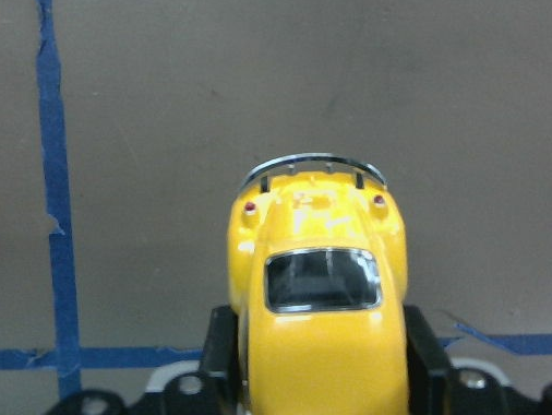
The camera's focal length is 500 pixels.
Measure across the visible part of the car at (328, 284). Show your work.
Real size ≈ 4.7 cm
Endpoints: (229, 286), (406, 283)
Apparent size = sqrt((406 - 229)^2 + (286 - 283)^2) = 177 px
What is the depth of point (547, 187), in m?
0.215
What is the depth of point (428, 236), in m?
0.216
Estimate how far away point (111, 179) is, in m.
0.210
